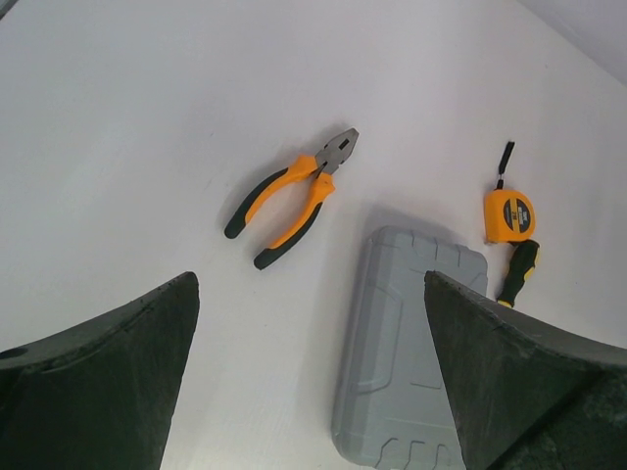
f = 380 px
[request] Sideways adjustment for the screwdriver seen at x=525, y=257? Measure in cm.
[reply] Right 23.2 cm
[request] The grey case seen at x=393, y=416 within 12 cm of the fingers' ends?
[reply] No
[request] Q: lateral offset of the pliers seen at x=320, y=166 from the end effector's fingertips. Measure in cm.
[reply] Right 0.7 cm
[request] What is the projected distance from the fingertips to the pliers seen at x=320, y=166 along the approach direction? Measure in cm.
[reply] 19.7 cm
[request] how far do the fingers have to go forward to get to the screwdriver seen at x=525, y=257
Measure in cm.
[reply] 16.5 cm
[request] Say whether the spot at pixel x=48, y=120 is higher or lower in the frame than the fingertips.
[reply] Higher
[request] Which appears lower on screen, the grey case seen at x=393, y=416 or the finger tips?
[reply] The grey case seen at x=393, y=416
